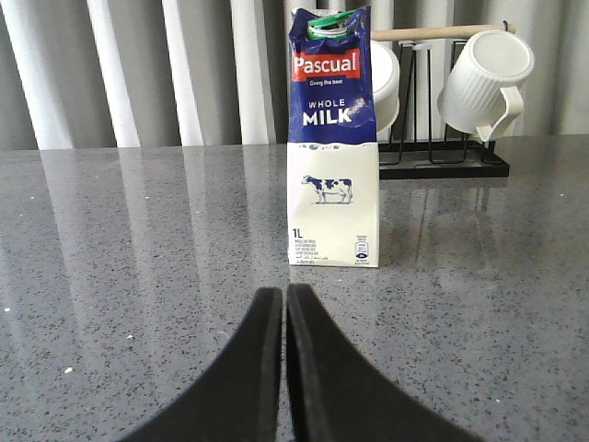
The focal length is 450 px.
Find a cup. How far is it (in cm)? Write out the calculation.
Location: (479, 100)
Edges: (453, 66), (522, 100)
Size in pixels = √((522 - 453)² + (100 - 66)²) = 77 px
Real size ≈ 8.6 cm
Distance = focal length · real size / size in pixels = 450 · 8.6 / 77 = 50.3 cm
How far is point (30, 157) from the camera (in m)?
0.773
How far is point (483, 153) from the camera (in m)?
0.596
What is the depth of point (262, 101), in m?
0.750
